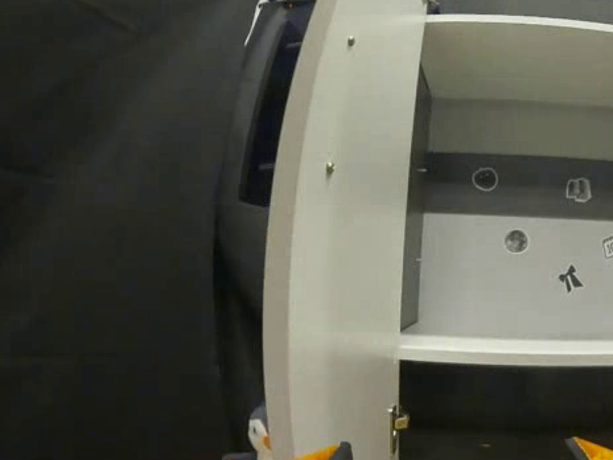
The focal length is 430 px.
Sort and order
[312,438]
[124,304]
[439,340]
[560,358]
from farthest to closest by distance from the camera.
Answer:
1. [124,304]
2. [439,340]
3. [560,358]
4. [312,438]

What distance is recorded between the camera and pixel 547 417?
52.0 centimetres

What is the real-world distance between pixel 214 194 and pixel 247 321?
35.3cm

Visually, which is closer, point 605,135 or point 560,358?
point 560,358

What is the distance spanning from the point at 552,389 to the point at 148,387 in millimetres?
786

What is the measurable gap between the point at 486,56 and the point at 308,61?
1.411 ft

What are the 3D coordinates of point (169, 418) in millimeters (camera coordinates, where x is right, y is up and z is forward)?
(-342, -440, 824)

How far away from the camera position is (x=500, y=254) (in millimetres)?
647

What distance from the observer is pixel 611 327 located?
0.56 meters

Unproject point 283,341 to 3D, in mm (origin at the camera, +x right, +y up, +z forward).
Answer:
(-14, -63, 209)

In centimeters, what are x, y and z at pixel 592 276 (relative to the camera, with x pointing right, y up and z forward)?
(47.0, -8.7, 57.9)

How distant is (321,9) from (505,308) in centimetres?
60.1

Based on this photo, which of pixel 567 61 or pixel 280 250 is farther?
pixel 567 61

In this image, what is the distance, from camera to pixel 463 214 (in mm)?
676

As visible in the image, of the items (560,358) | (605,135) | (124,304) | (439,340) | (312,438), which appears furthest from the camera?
(124,304)

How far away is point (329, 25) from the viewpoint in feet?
0.80

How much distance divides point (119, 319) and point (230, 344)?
30.6 cm

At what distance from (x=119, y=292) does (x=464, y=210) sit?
69.4 centimetres

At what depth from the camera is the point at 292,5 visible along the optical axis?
1.29m

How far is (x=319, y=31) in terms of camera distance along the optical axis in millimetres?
244

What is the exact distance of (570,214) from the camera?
60.2cm

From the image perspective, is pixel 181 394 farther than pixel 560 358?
Yes

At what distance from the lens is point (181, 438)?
82.9 cm
